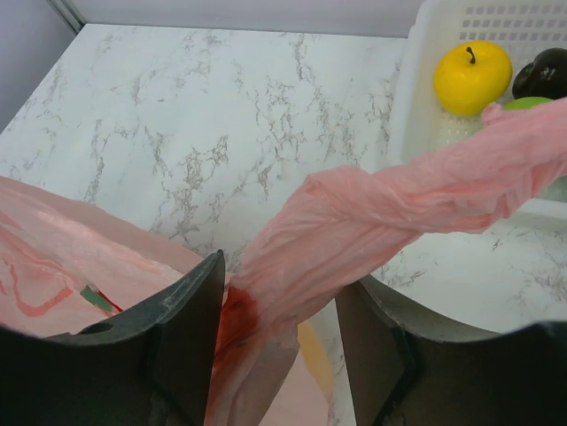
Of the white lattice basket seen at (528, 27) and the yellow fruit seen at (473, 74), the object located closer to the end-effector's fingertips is the yellow fruit.
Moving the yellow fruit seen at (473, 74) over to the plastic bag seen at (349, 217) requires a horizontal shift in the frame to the left.
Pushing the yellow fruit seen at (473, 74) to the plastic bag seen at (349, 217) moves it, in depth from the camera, closer
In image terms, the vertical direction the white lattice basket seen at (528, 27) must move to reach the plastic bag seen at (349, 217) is down.
